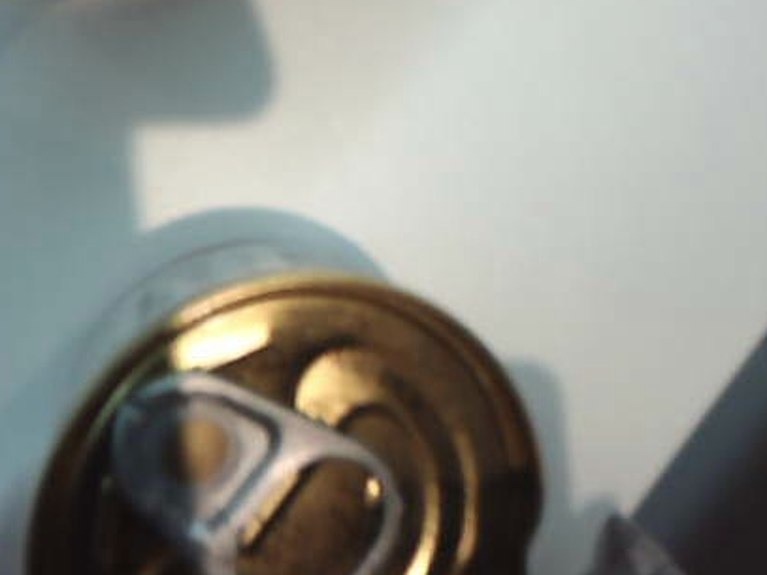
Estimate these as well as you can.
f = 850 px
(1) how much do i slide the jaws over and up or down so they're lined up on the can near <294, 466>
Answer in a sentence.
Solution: To face the can near <294, 466> head-on, the hand should translate 0.3 cm to the right and 1.5 cm up.
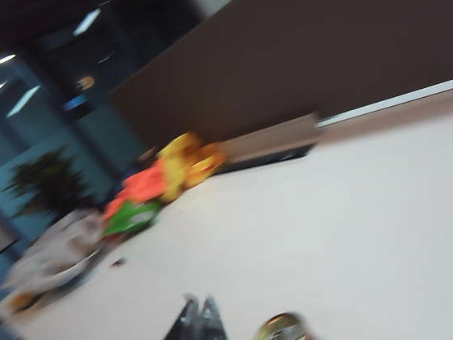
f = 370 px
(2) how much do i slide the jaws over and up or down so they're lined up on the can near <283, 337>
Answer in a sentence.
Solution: To face the can near <283, 337> head-on, the hand should translate 4.7 cm to the right and 21.5 cm down.
